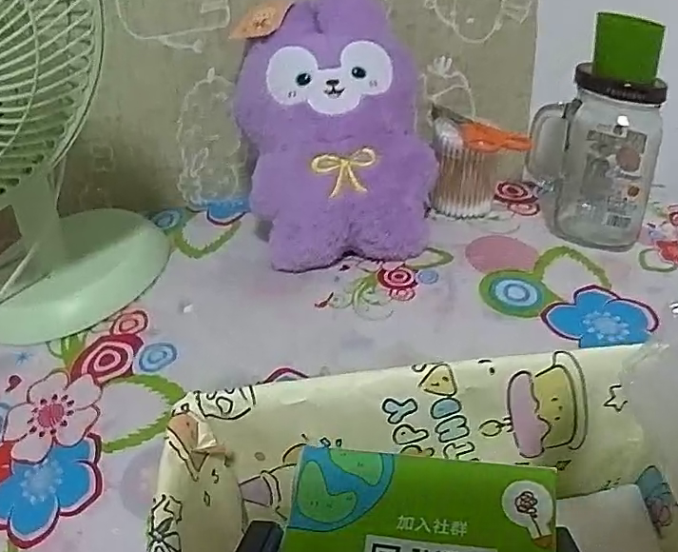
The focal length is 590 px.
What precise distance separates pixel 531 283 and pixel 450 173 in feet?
0.399

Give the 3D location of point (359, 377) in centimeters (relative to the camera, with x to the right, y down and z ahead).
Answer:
(0.7, 3.3, 19.1)

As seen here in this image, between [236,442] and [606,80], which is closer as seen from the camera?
[236,442]

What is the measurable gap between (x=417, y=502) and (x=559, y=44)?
1.649 feet

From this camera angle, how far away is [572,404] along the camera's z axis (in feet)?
0.650

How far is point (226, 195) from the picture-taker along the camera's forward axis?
547 mm

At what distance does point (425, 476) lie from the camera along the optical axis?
0.340 ft

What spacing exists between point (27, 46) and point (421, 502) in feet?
0.975

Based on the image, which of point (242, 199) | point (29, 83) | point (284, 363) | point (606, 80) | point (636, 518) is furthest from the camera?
point (242, 199)

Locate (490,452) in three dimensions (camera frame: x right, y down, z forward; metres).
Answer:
(0.056, 0.065, 0.205)

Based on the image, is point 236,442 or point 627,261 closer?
point 236,442

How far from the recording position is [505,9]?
1.540 ft

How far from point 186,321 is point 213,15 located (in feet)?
0.857

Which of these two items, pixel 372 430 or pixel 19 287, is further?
pixel 19 287

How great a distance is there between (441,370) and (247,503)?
0.299ft

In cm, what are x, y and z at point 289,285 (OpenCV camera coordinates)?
(-3.5, 0.7, 41.9)

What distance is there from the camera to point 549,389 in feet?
0.640

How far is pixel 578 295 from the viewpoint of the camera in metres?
0.389

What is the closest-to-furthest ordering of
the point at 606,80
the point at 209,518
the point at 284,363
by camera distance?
the point at 209,518 < the point at 284,363 < the point at 606,80

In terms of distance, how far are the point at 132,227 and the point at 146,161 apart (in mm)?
84

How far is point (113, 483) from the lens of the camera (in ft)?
0.911

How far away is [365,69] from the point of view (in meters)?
0.413

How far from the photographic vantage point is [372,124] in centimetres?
40.7
